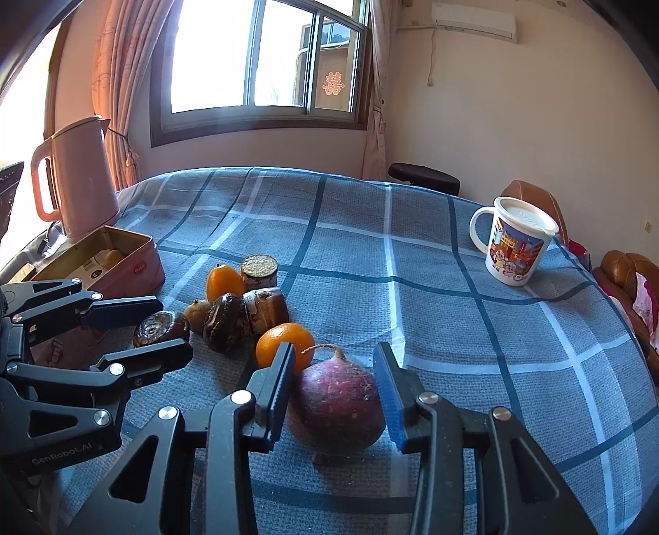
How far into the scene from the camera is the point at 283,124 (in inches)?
53.06

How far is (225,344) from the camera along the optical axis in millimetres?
155

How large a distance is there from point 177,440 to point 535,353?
280 millimetres

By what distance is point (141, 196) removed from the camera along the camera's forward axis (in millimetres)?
379

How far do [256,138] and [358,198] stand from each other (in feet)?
4.10

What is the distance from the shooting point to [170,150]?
89.2 centimetres

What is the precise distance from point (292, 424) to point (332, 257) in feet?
0.69

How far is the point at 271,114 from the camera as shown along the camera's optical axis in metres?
1.29

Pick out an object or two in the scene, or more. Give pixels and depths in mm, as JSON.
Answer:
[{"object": "purple radish", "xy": [338, 403], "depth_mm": 96}, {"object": "blue-grey checked cloth", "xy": [433, 296], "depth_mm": 245}]

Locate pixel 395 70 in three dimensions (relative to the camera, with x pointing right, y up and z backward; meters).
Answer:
(0.605, 2.056, -1.733)

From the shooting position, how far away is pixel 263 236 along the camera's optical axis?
0.31 metres

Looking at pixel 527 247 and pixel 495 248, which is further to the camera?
pixel 495 248

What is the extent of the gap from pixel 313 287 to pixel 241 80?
59.69 inches

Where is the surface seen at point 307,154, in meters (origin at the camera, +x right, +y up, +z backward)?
(-0.175, 0.925, -1.638)

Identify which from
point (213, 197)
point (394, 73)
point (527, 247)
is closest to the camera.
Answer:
point (527, 247)

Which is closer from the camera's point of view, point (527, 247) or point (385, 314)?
point (385, 314)

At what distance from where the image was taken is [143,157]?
31.44 inches

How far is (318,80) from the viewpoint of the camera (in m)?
1.45
